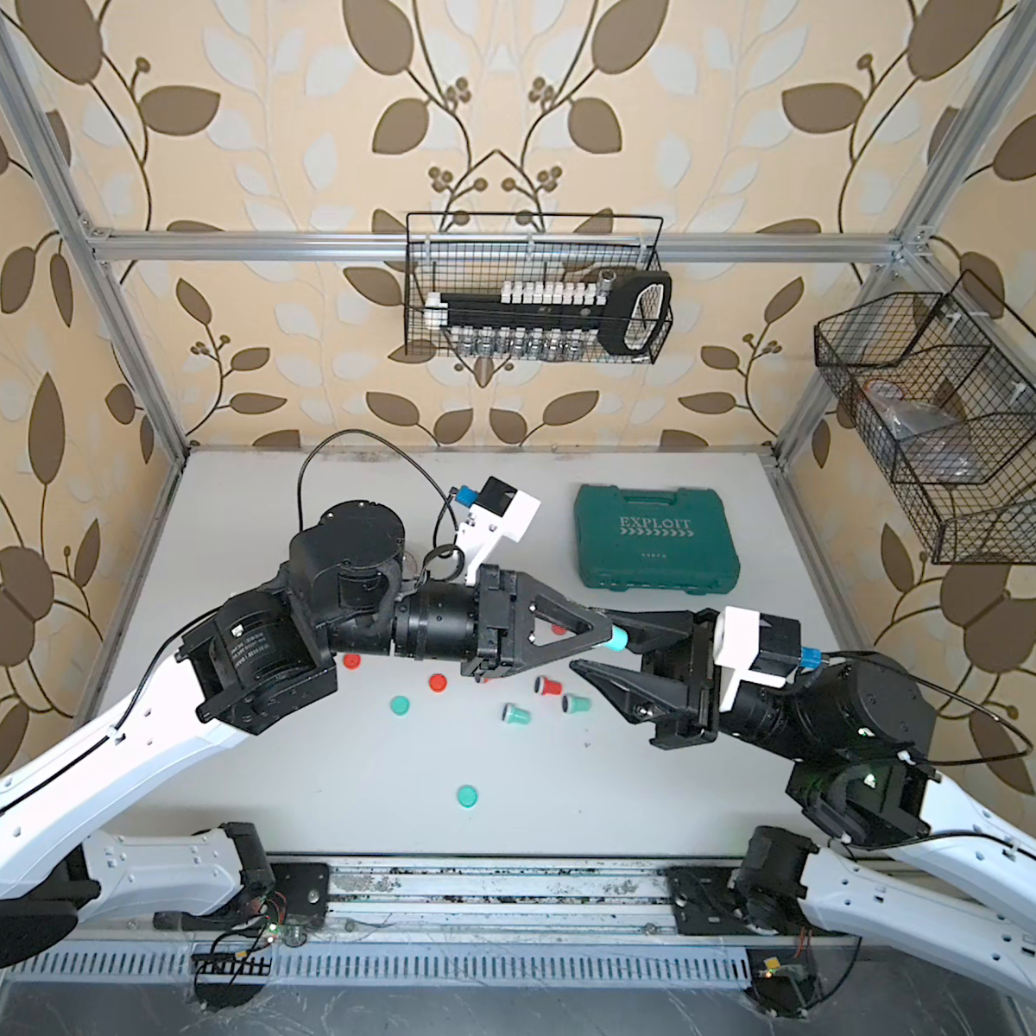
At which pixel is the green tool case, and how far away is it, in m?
(682, 540), 1.038 m
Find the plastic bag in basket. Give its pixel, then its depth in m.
(931, 439), 0.707 m
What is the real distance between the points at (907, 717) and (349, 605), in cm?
37.6
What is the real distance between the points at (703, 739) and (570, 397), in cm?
81.6
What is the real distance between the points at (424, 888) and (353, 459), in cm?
73.1
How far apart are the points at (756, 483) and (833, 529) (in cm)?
15.4
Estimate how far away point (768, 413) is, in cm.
119.3
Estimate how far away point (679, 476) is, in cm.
119.6
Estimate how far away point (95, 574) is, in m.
0.999
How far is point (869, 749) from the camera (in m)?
0.443
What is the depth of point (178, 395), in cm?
117.4
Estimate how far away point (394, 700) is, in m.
0.917
